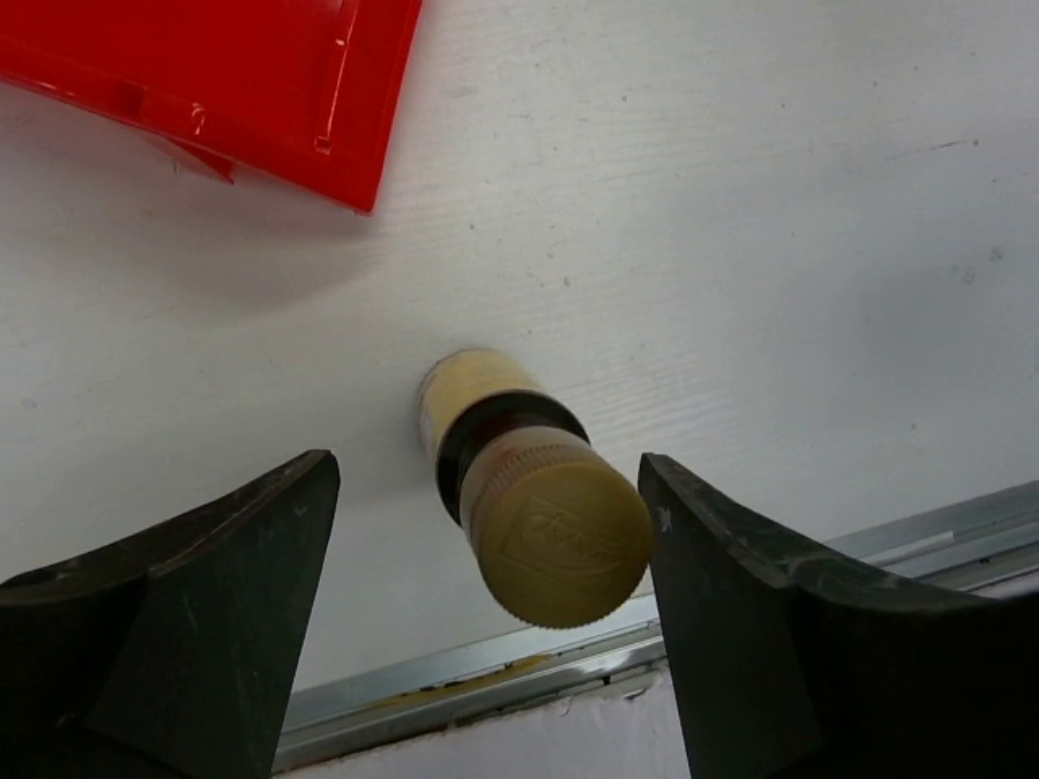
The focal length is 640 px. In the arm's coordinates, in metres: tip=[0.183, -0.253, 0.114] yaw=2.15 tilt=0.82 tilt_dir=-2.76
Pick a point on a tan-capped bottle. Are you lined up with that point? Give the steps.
Tan-capped bottle: pixel (536, 520)
Spot straight below the gripper: (484, 467)
Offset right in the picture ≈ -0.001 m
Offset up in the picture ≈ 0.002 m
Picture right, in the arm's axes = (cos(yaw), sin(yaw)) = (cos(2.15), sin(2.15)) = (-0.547, 0.837)
Picture up, in the arm's axes = (-sin(yaw), cos(yaw)) = (-0.837, -0.547)
Move = offset right × picture right + offset up × picture up = -0.001 × (-0.547, 0.837) + 0.002 × (-0.837, -0.547) = (-0.001, -0.002) m
Target = tip + move = (0.183, -0.253) + (-0.001, -0.002) = (0.182, -0.255) m
Distance to move = √((-0.001)² + (-0.002)²) = 0.002 m
Lined up (within 0.02 m)? 0.002 < 0.02, so yes
